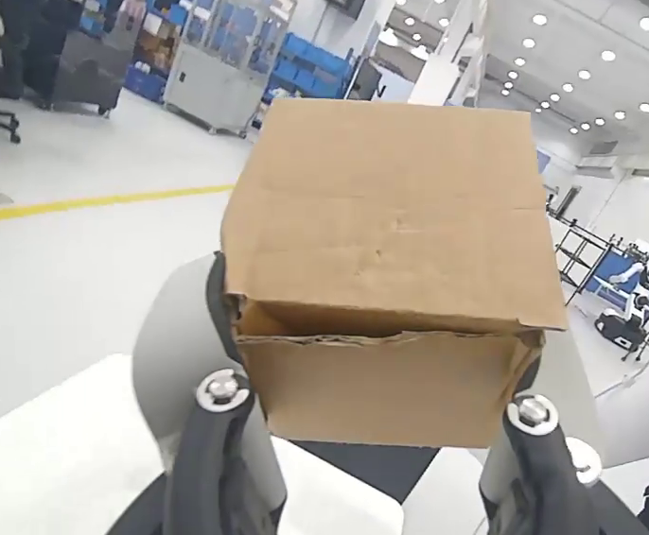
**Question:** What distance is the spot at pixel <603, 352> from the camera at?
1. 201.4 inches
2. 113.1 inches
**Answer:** 1

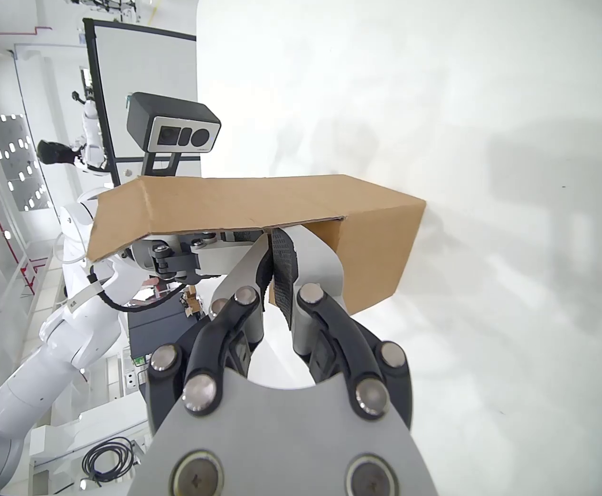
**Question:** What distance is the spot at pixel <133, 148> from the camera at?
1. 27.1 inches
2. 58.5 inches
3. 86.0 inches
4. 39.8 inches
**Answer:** 1

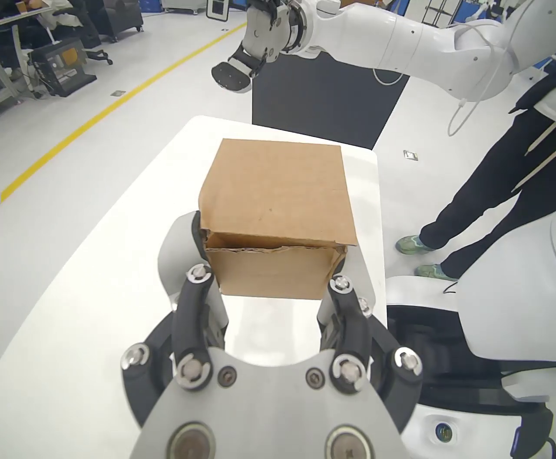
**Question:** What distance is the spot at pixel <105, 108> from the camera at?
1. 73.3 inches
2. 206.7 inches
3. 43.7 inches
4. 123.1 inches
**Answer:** 1

